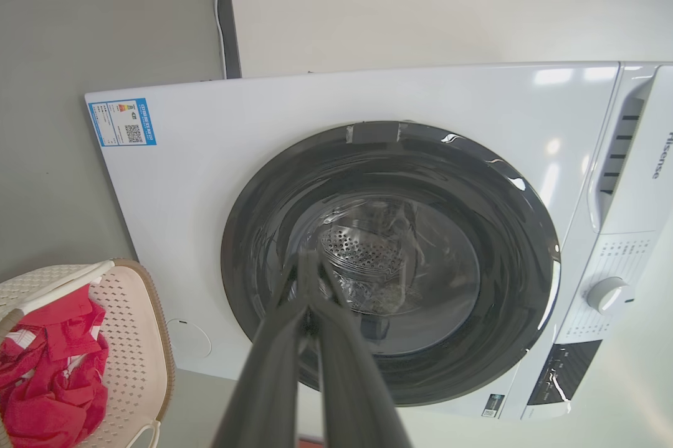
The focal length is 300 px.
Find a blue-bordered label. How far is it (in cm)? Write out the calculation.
Location: (122, 120)
Opposite edges: (120, 100), (124, 145)
Apparent size = √((124 - 120)² + (145 - 100)²) = 45 px
Real size ≈ 6.5 cm
Depth = focal length · real size / apparent size = 300 · 6.5 / 45 = 43.3 cm
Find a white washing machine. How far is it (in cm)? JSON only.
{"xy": [477, 181], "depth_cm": 39.2}
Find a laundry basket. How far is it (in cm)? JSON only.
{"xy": [136, 300], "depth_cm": 46.4}
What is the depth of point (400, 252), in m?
0.503
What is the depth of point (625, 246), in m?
0.414
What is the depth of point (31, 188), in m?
0.402
